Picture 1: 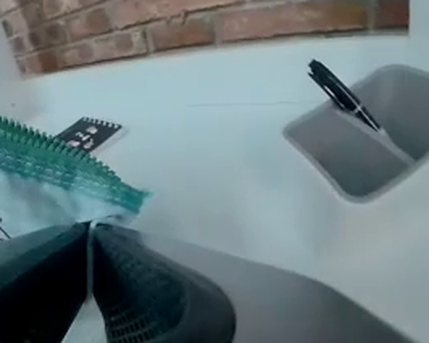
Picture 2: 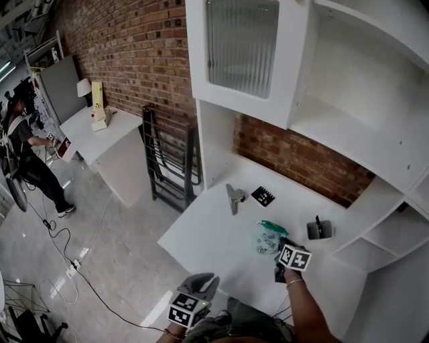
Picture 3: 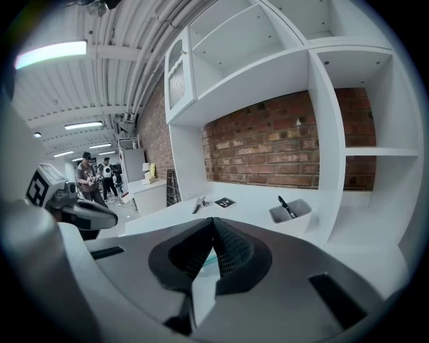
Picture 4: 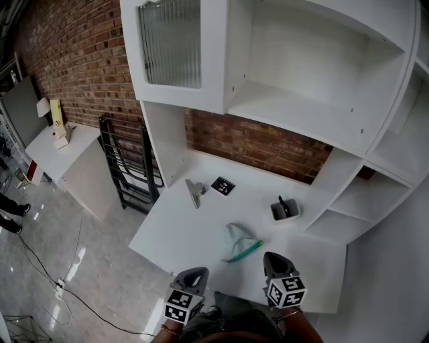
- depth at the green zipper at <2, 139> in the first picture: 3.2 in
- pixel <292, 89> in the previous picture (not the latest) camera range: 11.2 in
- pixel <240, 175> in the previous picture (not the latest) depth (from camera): 26.1 in
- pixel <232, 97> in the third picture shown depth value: 15.0 in
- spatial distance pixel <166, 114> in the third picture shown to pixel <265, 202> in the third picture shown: 29.9 in
